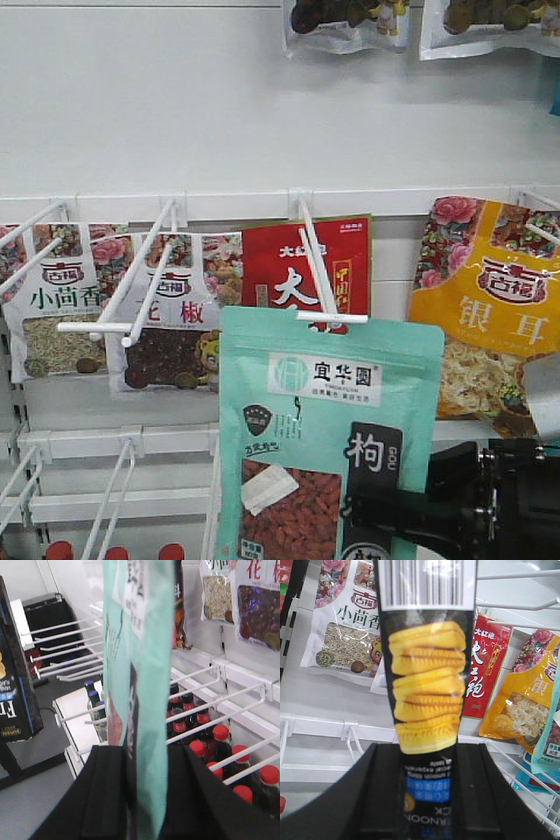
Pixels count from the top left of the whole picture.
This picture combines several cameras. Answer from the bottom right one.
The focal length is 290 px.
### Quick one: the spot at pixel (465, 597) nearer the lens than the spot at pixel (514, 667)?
yes

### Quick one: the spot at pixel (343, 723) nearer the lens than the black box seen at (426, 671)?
no

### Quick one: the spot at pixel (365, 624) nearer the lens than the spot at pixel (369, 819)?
no

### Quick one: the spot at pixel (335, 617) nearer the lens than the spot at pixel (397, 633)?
no

